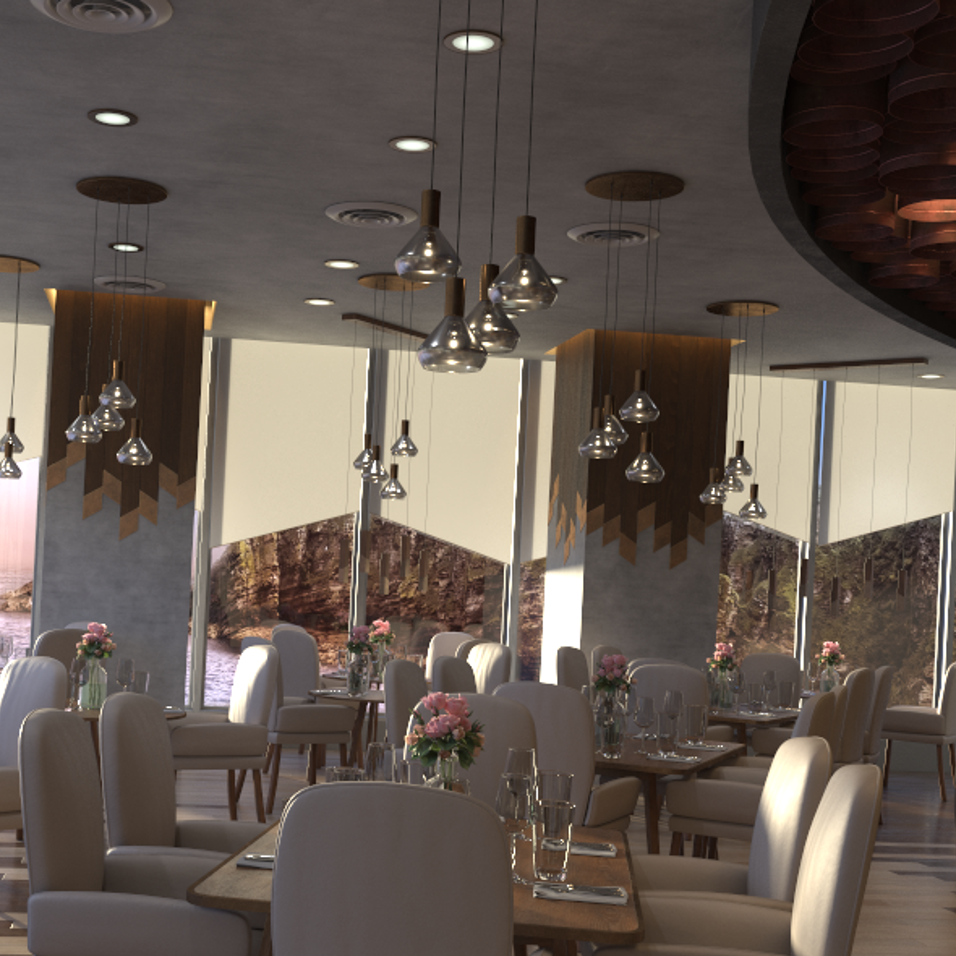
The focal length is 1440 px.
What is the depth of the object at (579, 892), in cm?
322.6
